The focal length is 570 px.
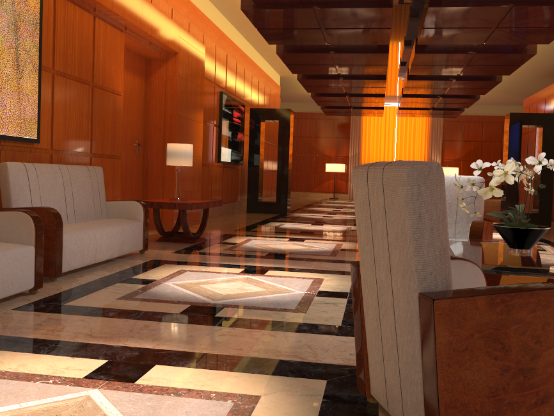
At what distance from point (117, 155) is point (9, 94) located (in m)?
2.25

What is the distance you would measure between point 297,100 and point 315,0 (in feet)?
54.6

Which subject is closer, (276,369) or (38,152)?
(276,369)

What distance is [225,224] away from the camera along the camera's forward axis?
10.2m

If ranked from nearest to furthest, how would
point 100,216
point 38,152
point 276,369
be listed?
point 276,369 < point 38,152 < point 100,216

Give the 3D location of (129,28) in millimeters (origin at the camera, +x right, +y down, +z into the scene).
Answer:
(-1905, -2316, 7315)

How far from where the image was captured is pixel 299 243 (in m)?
7.66

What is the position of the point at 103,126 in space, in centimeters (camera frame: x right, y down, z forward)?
(-206, -97, 676)

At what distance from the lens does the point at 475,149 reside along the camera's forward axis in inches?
930

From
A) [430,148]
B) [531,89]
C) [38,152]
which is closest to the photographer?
[38,152]

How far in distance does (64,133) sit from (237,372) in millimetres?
4184

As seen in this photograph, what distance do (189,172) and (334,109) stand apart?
11019 mm

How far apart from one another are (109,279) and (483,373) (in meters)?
3.66

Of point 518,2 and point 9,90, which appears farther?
point 518,2

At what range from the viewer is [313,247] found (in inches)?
290

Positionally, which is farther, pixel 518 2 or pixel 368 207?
pixel 518 2

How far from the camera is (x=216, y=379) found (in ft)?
8.27

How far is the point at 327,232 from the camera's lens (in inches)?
367

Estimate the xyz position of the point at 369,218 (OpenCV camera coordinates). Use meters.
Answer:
(0.33, 0.04, 2.02)

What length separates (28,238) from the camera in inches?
158

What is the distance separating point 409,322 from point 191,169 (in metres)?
8.06

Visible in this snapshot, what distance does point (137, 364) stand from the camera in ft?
8.80

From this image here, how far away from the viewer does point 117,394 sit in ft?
7.60
